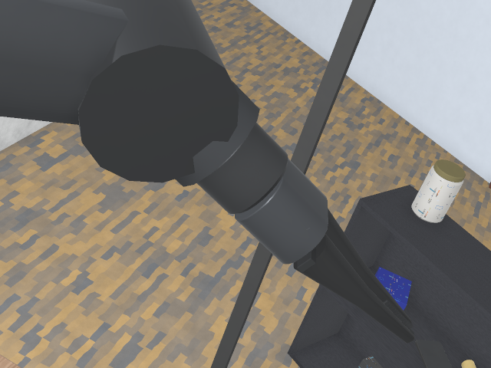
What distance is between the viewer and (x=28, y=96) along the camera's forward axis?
0.394 metres

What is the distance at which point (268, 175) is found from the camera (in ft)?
1.572

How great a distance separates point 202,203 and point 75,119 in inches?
85.54

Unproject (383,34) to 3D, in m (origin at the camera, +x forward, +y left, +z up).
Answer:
(3.702, -0.721, 0.781)

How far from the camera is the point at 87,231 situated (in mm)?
2297

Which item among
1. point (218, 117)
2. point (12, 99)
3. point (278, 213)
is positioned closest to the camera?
point (12, 99)

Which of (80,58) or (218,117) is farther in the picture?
(218,117)

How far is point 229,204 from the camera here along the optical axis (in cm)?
48.9

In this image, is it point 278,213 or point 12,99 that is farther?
point 278,213

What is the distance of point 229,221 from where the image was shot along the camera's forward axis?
2558mm

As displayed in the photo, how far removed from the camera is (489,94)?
3296 millimetres

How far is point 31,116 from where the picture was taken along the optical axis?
414 millimetres

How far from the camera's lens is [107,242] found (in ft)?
7.490

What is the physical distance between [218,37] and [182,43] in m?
3.528

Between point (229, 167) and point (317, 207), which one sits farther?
point (317, 207)

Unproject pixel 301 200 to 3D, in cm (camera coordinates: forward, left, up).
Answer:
(49.0, -3.9, -1.1)

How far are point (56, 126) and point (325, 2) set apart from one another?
6.174ft

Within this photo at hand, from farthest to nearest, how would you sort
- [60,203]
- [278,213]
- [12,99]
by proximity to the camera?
[60,203]
[278,213]
[12,99]

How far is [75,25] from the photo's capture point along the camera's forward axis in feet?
1.315

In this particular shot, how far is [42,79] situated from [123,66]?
0.149ft

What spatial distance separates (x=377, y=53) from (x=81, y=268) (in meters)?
2.212

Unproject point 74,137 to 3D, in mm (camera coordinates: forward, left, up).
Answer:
(2708, 654, 178)

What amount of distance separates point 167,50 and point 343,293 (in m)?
0.225
